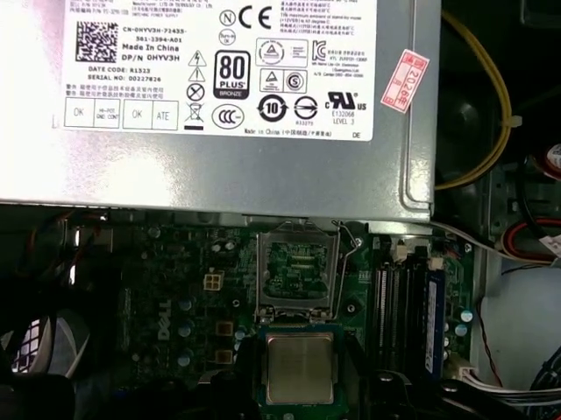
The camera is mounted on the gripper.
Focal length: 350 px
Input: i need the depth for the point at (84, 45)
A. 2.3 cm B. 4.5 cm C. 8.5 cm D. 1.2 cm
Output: C
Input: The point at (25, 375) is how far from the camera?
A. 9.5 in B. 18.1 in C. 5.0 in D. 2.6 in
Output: C
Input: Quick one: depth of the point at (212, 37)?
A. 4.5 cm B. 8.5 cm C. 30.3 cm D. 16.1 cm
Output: B
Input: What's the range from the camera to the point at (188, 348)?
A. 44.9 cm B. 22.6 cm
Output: B
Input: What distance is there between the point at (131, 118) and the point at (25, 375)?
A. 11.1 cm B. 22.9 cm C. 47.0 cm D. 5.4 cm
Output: A
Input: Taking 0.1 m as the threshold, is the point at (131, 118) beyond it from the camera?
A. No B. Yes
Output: A
